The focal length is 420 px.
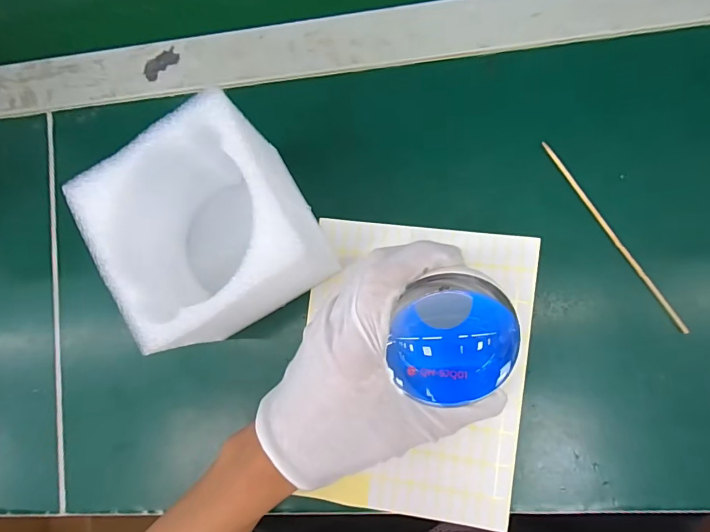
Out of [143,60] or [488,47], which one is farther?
[143,60]

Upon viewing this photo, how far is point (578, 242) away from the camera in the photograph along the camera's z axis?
26.7 centimetres

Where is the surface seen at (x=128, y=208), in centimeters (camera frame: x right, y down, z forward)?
(-11.7, -2.9, 22.7)

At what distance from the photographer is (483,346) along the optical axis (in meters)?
0.210

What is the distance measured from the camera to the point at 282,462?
0.745ft

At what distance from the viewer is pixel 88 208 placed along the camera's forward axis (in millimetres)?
224

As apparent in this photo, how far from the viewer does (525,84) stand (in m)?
0.283

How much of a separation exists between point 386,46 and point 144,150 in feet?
0.587

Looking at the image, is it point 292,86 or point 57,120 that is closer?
point 292,86

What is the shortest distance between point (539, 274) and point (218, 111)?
0.212 meters

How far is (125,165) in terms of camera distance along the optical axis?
8.83 inches

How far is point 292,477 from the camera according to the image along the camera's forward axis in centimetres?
22.7

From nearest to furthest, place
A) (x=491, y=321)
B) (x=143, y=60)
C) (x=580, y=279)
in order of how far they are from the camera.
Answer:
(x=491, y=321), (x=580, y=279), (x=143, y=60)

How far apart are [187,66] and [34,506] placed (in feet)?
1.361

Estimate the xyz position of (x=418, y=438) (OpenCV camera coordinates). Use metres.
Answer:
(0.036, 0.097, 0.224)

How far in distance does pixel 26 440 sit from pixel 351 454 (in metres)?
0.343

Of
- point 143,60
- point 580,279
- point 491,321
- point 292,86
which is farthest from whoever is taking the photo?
point 143,60

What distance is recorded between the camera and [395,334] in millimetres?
211

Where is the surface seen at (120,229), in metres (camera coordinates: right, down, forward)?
(-0.121, -0.018, 0.224)

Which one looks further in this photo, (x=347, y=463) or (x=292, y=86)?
(x=292, y=86)

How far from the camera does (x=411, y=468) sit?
0.267m

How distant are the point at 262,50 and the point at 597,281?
28.2 cm

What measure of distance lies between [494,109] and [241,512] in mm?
299
